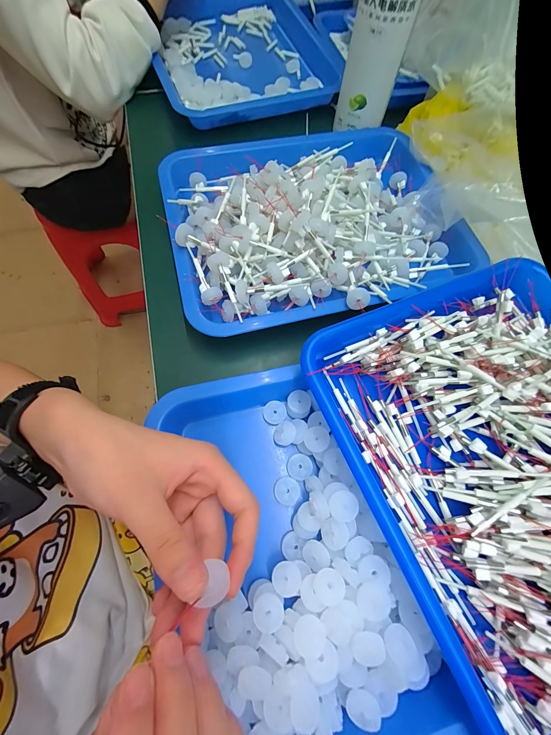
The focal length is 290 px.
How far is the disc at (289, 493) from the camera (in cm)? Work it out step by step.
Opposite edges: (287, 476), (287, 506)
True size ≈ 2.6 cm
Size in the image = 506 − 476 = 30 px
Distance from the camera = focal length × true size / size in the image = 290 × 2.6 / 30 = 25.1 cm
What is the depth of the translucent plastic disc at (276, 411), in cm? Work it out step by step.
Opposite edges: (274, 400), (274, 426)
True size ≈ 2.4 cm
Size in the image = 426 − 400 = 26 px
Distance from the camera = focal length × true size / size in the image = 290 × 2.4 / 26 = 26.8 cm
